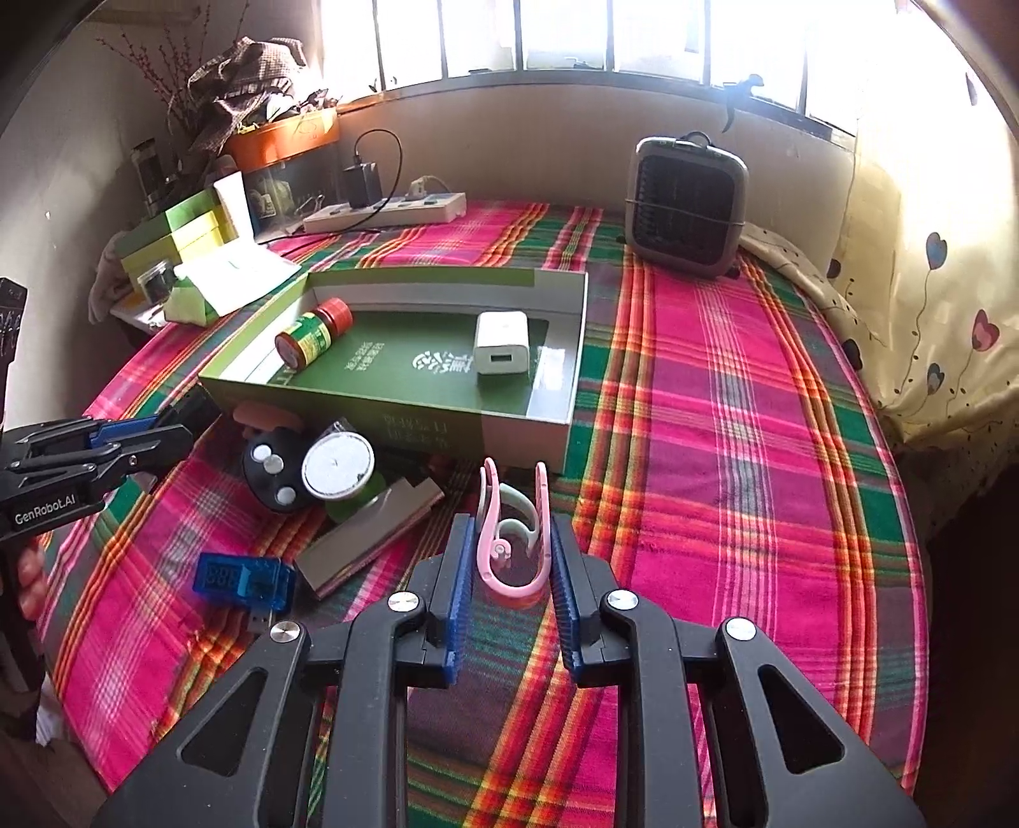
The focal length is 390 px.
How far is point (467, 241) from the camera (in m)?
0.408
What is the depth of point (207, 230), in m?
0.474
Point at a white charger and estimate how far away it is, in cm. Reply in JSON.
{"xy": [500, 337], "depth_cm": 22.9}
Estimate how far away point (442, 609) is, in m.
0.074
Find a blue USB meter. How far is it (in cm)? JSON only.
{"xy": [228, 579], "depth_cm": 13.7}
